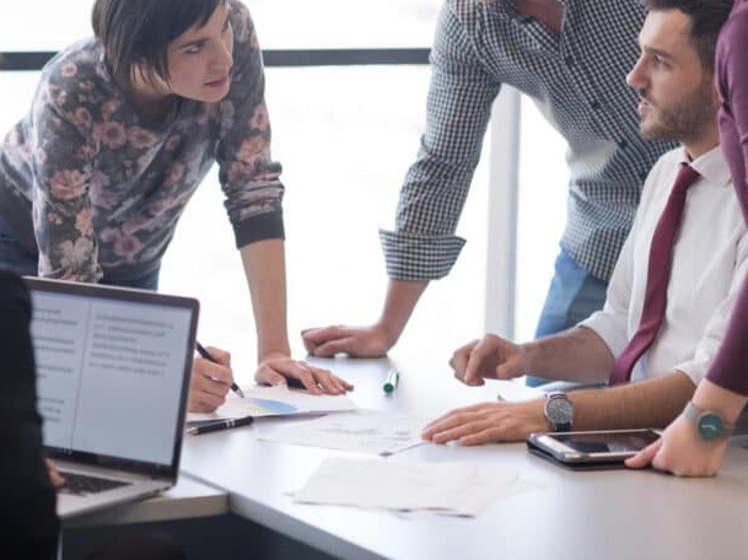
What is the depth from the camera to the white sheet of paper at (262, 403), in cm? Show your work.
Edge pixels: (188, 412), (355, 405)
Actual span across the line of sight ≈ 25.7 cm
Span in the image = √((355 − 188)² + (412 − 405)²) = 167 px
Focal length ≈ 2880 px
Distance = focal length × actual span / span in the image = 2880 × 25.7 / 167 = 443.2 cm
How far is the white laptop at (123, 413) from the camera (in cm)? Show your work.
Edge pixels: (83, 283), (83, 515)
Actual span across the line of sight ≈ 32.8 cm
Span in the image = 515 − 283 = 232 px
Distance = focal length × actual span / span in the image = 2880 × 32.8 / 232 = 407.2 cm
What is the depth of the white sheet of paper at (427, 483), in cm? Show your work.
Edge pixels: (309, 476), (530, 486)
Actual span across the line of sight ≈ 30.5 cm
Span in the image = √((530 − 309)² + (486 − 476)²) = 221 px
Distance = focal length × actual span / span in the image = 2880 × 30.5 / 221 = 397.5 cm
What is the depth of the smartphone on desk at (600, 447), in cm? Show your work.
Edge pixels: (525, 442), (658, 438)
Actual span across the line of sight ≈ 18.9 cm
Span in the image = √((658 − 525)² + (442 − 438)²) = 133 px
Distance = focal length × actual span / span in the image = 2880 × 18.9 / 133 = 409.3 cm
